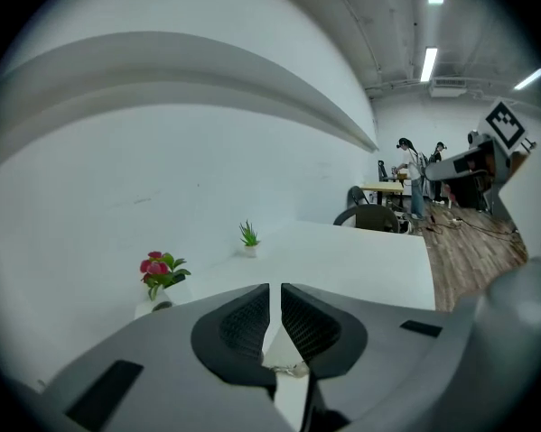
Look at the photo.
Pixel (243, 148): less than 80 centimetres from camera?
Yes
Tell me the distance between the camera and pixel (284, 118). I need it in centimetres.
66.1 centimetres
the depth at pixel (249, 230), in centimetres?
48.3 centimetres
Give me the range from the camera to pixel (334, 247). I need it in centimetres.
44.5 centimetres
Going by depth from the camera, is pixel (388, 140) the nearer one relative to pixel (320, 158)?
No
Distance of pixel (273, 251) from the lens, in centimetres?
50.6 centimetres
How far is pixel (284, 118) away from pixel (320, 158), in centimetres?
41.5 centimetres
